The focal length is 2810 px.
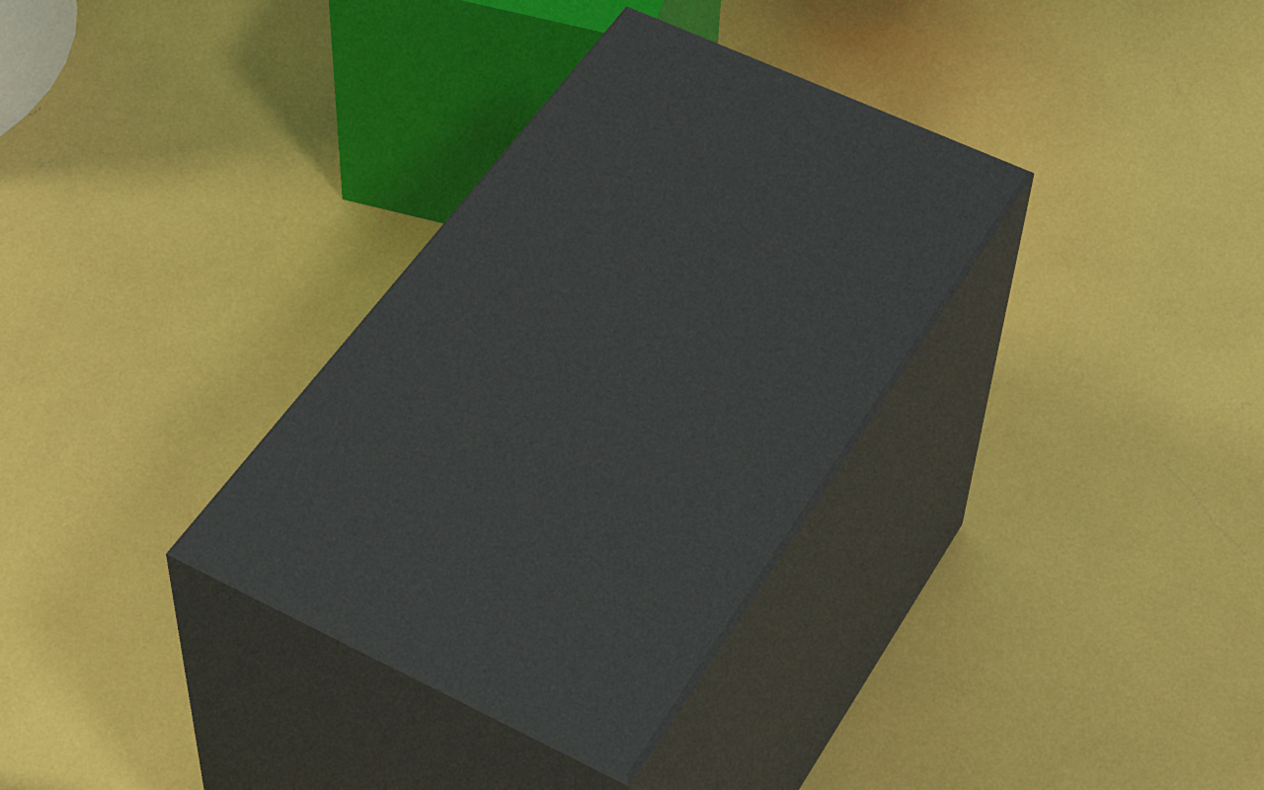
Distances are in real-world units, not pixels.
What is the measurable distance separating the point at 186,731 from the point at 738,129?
0.424ft

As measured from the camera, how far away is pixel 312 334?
49.4 centimetres

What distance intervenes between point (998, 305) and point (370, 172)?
136 millimetres

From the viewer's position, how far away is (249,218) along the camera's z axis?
0.51 m

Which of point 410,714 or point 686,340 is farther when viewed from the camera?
point 686,340

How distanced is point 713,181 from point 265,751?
0.10 metres

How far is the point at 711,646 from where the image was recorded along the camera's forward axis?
0.35 meters

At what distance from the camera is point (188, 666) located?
1.236 feet

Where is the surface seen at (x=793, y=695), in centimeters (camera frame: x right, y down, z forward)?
(2.3, 4.3, 40.4)

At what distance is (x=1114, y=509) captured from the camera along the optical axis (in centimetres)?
47.5

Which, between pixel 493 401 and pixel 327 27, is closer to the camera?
pixel 493 401

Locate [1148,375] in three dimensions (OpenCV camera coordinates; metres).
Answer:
(0.091, -0.003, 0.494)

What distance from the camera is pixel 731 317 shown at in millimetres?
385

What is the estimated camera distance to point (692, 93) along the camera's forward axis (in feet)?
1.35

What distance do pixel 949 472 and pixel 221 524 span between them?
13.1cm

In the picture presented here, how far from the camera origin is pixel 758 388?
0.38 meters
